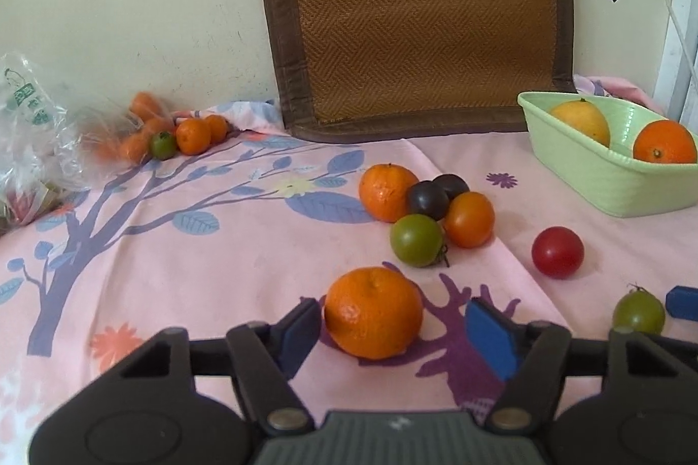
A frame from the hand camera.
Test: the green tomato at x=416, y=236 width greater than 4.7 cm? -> No.
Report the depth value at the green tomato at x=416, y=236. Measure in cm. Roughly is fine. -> That's 19 cm.
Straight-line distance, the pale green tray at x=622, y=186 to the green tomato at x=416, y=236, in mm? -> Somewhere around 151 mm.
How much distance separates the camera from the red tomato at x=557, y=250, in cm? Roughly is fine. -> Somewhere near 18 cm.
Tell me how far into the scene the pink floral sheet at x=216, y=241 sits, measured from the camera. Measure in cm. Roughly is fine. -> The camera is 21 cm from the pink floral sheet at x=216, y=241.
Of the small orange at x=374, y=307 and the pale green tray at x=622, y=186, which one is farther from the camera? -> The pale green tray sits farther back.
